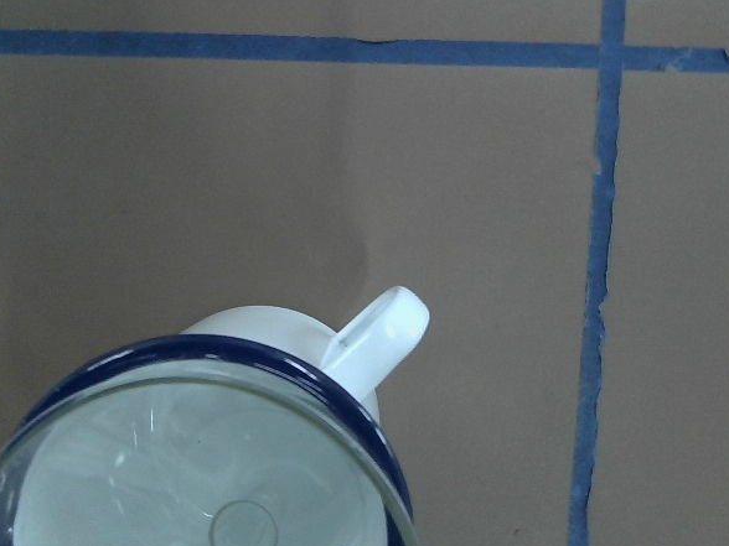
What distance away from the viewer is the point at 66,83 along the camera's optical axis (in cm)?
23.0

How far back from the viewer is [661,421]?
0.24 meters

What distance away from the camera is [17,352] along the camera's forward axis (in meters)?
0.24

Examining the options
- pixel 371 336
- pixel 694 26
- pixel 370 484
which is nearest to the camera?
pixel 370 484

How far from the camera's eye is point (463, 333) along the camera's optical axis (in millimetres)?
240

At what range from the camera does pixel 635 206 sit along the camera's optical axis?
235mm

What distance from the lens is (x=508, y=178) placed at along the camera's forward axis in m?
0.23

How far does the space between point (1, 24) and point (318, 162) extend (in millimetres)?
136

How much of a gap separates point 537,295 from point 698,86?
0.10 metres

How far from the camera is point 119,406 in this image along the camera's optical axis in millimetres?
150

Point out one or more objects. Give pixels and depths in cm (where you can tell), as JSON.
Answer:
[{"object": "handle", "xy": [381, 337], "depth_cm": 18.7}, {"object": "funnel", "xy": [207, 476]}]

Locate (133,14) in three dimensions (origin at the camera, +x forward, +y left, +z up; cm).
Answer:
(22.7, 9.1, 10.2)

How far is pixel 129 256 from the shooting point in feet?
0.78

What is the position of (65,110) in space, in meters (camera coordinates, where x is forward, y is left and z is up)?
(0.231, 0.119, 0.065)

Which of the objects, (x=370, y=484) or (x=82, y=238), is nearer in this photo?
(x=370, y=484)

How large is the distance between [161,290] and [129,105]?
7.5 centimetres
